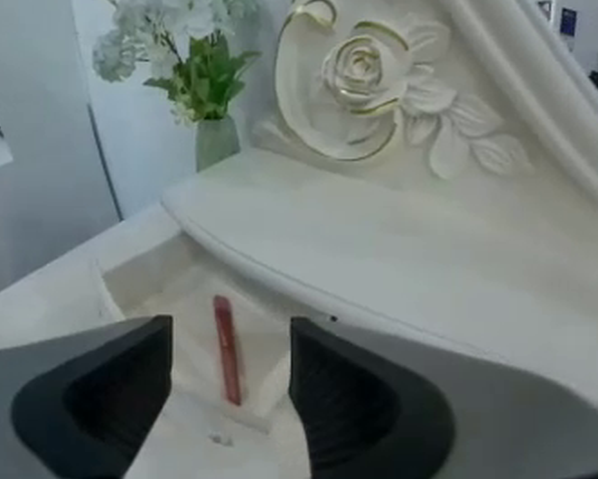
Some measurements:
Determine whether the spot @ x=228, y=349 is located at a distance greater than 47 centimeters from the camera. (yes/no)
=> no
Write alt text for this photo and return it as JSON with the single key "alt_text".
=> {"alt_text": "A gripper's two dark fingers in front of an open drawer with a slim red item inside, in ornate white furniture with a carved rose and a vase of pale flowers."}
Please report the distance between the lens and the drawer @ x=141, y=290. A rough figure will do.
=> 21 centimeters
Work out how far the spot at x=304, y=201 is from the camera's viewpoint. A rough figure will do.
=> 22 centimeters
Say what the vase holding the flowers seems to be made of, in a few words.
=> Greenish translucent glass or plastic
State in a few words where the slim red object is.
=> In the open white drawer
